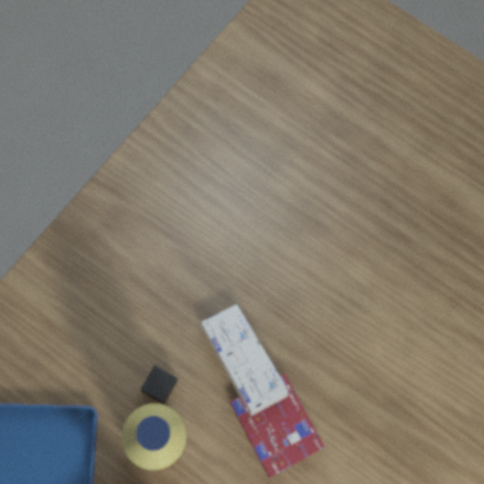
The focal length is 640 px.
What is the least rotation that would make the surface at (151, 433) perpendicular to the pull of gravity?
0°.

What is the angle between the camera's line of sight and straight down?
21°.

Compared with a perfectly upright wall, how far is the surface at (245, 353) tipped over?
80°.

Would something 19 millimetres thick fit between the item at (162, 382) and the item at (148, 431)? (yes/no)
No.

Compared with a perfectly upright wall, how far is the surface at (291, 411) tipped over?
90°.

